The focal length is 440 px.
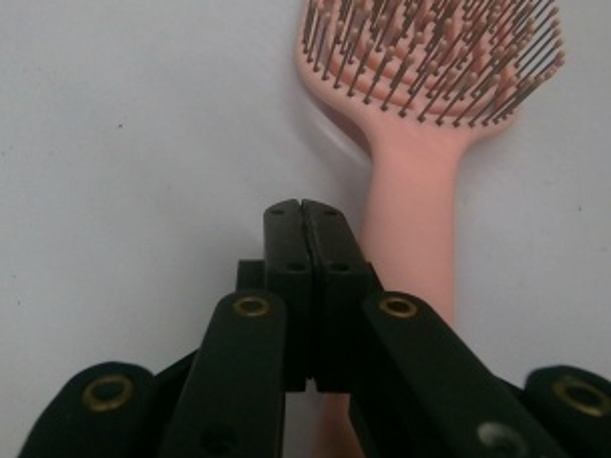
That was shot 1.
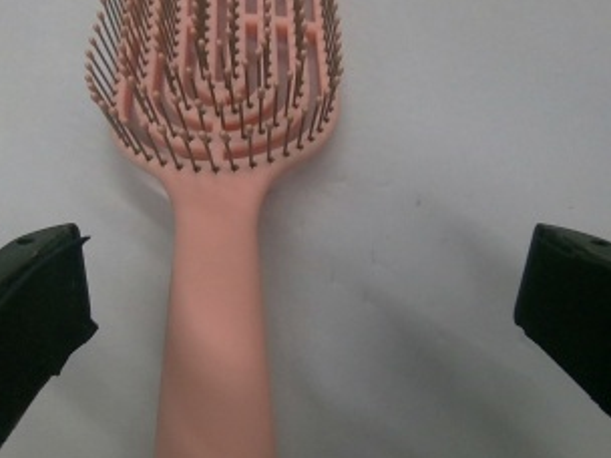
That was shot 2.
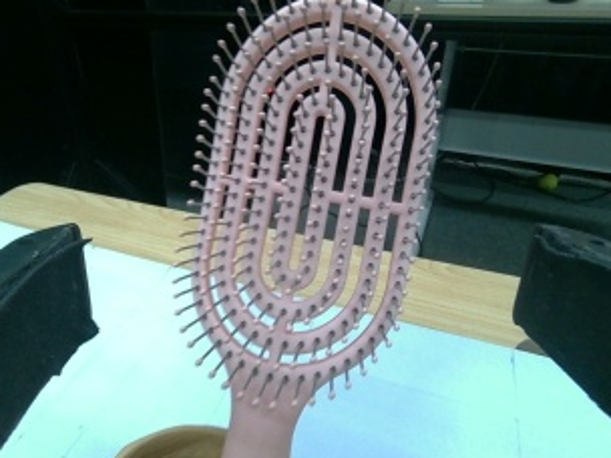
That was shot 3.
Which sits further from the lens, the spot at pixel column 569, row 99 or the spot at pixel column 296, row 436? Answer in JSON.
{"answer": "spot at pixel column 569, row 99"}
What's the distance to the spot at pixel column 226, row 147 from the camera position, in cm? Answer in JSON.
{"answer_cm": 14.7}
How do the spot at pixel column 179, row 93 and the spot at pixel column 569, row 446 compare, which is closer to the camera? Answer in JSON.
{"answer": "spot at pixel column 569, row 446"}
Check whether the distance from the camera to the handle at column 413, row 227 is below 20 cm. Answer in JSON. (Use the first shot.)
{"answer": true}
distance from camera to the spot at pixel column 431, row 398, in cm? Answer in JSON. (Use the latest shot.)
{"answer_cm": 24.6}
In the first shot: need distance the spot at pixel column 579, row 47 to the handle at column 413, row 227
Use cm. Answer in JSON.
{"answer_cm": 11.6}
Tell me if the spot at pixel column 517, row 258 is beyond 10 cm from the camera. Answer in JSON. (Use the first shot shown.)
{"answer": true}
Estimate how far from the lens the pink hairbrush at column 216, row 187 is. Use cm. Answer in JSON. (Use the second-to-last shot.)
{"answer_cm": 10.8}
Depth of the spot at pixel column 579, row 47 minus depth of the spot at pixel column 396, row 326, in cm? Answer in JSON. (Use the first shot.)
{"answer_cm": 9.7}
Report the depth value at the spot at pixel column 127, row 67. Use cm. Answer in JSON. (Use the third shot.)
{"answer_cm": 116.6}
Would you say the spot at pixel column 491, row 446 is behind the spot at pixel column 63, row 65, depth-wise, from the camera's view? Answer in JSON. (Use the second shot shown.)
{"answer": false}
